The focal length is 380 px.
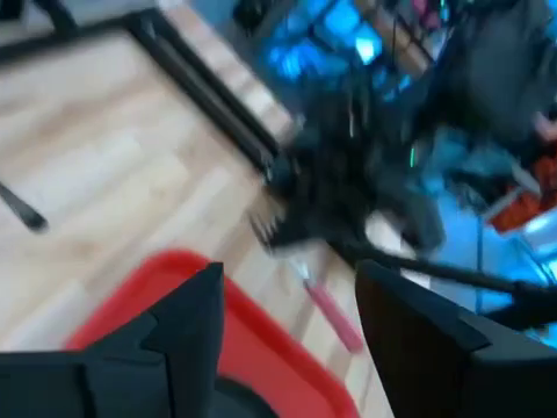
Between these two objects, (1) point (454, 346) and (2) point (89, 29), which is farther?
(2) point (89, 29)

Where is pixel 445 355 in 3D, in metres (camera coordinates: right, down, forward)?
(0.028, 0.025, 0.066)

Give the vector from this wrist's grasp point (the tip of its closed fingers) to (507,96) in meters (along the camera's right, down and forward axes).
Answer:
(0.146, -0.093, 0.145)

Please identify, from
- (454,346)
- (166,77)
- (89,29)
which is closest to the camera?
(454,346)

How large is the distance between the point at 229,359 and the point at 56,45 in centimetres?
43.7

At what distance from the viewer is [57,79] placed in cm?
44.4

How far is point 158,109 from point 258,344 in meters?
0.349

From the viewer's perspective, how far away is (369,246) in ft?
2.060

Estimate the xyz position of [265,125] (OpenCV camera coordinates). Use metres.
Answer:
(-0.025, -0.149, 0.678)

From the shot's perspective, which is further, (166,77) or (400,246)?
(400,246)

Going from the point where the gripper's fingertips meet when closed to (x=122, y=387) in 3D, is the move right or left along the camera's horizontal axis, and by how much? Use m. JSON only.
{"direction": "left", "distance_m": 0.021}

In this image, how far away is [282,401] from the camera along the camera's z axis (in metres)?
0.443

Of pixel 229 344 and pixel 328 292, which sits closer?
pixel 229 344

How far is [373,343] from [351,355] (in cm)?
50.4

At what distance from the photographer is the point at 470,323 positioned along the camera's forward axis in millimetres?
69

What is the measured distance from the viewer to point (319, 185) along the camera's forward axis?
1.060 ft

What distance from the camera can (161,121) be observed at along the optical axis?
52.5cm

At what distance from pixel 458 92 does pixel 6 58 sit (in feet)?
1.504

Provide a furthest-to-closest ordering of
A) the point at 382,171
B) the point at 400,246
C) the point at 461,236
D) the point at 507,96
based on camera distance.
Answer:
the point at 461,236 → the point at 400,246 → the point at 382,171 → the point at 507,96

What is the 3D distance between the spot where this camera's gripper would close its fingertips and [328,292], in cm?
49.2

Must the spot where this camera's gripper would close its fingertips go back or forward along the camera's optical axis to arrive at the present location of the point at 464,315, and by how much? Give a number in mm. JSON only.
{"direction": "back", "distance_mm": 37}

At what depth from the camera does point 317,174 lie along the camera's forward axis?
0.330m

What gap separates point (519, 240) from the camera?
410.6 centimetres

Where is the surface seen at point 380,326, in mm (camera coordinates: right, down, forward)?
(24, 28, 90)

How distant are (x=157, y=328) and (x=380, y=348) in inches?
2.11

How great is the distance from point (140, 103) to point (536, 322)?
2.147 feet

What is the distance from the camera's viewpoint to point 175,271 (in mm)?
430
